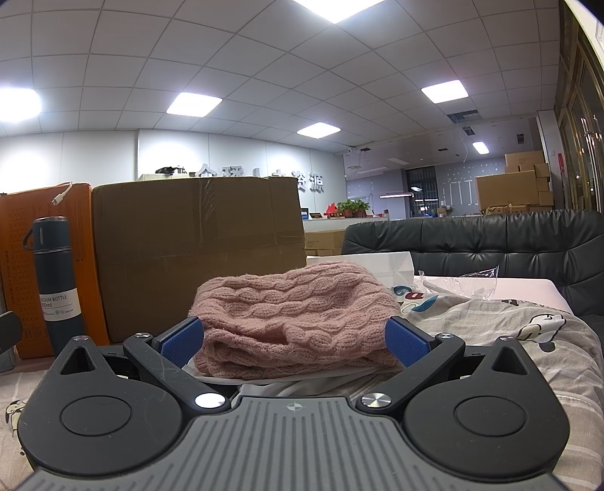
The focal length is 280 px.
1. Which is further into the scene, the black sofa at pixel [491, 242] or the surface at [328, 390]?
Between the surface at [328, 390] and the black sofa at pixel [491, 242], the one that lies farther from the camera is the black sofa at pixel [491, 242].
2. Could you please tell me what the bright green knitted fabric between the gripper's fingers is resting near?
The knitted fabric is pink, not green.
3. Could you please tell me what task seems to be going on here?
Picking up or handling a knitted cloth
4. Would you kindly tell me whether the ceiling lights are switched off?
No, they are on.
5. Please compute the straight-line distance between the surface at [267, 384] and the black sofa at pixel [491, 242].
The segment joining the surface at [267, 384] and the black sofa at pixel [491, 242] has a length of 147.1 cm.
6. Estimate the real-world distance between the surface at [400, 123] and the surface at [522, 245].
The distance separating the surface at [400, 123] and the surface at [522, 245] is roughly 379.2 cm.
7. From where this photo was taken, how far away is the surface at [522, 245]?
The camera sees the surface at [522, 245] at a depth of 106.3 cm.
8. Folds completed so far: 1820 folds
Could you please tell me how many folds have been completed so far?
So far, 1820 folds have been completed.
